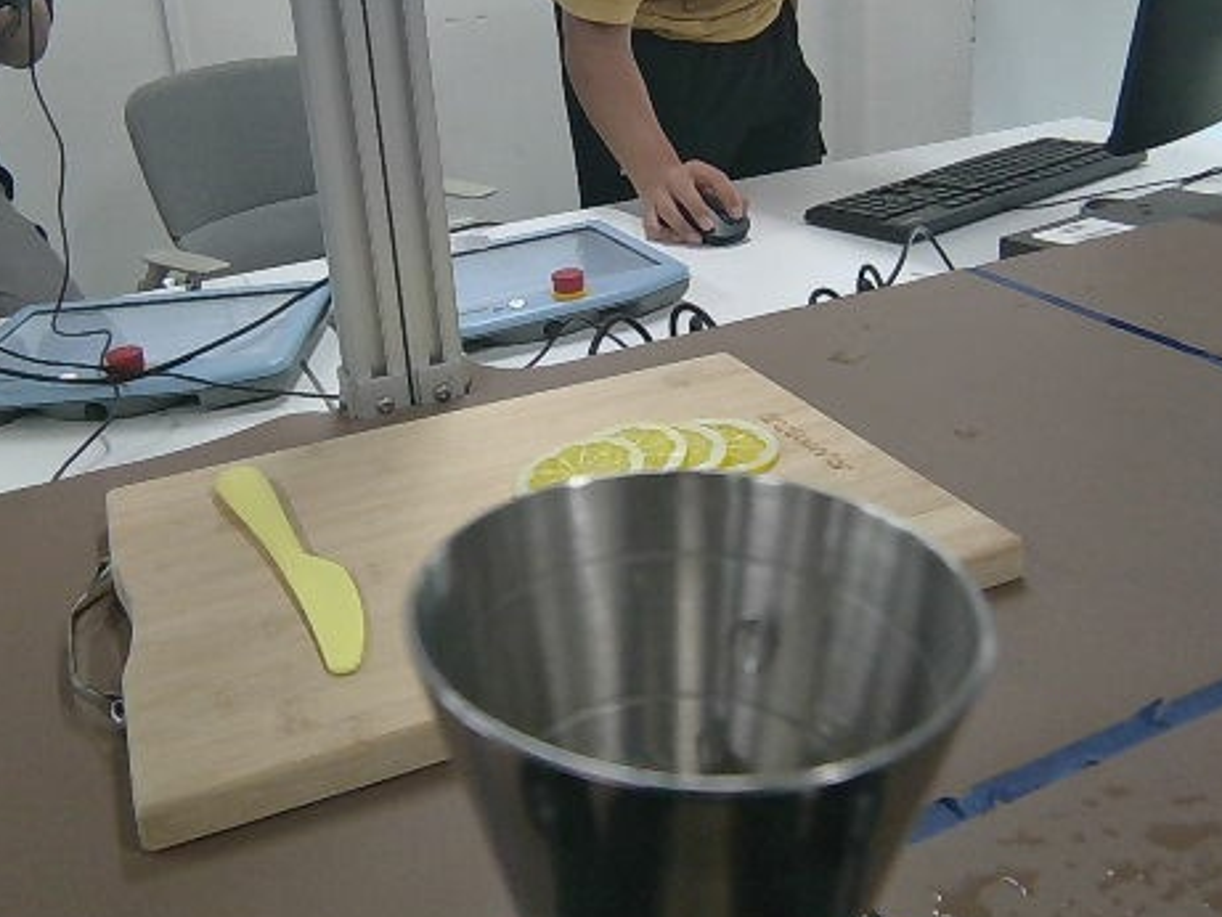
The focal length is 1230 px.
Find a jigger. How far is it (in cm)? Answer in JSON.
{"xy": [698, 682], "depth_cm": 13.7}
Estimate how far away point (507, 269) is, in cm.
117.1
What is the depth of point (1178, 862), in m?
0.34
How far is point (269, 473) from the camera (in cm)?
57.7
